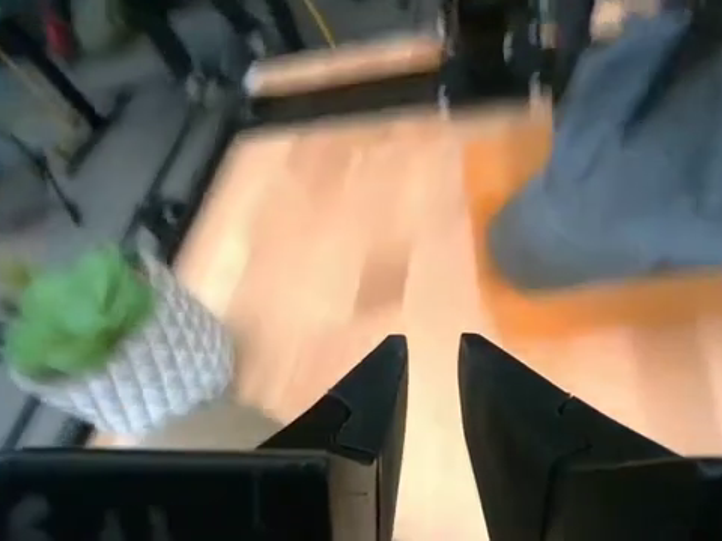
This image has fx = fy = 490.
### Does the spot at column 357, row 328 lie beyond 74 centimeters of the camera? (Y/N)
N

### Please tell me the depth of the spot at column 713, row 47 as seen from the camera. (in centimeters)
28.0

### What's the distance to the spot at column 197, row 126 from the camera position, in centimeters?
271.8

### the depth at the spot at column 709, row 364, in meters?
0.332

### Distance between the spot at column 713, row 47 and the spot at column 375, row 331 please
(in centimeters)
32.1

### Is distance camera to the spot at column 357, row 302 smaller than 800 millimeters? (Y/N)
Y

